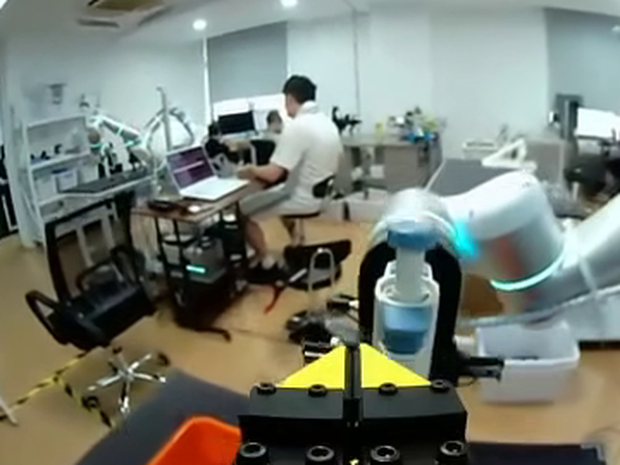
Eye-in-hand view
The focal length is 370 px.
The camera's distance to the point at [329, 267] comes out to 1.74 m.
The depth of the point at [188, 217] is 1.63 m.
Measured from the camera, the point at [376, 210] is 3.38 m away.
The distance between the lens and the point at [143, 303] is 1.40 m.
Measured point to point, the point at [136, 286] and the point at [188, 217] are 0.41 m apart.
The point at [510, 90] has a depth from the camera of 3.96 m.
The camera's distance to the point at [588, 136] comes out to 3.44 m.
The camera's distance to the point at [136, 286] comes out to 1.40 m.
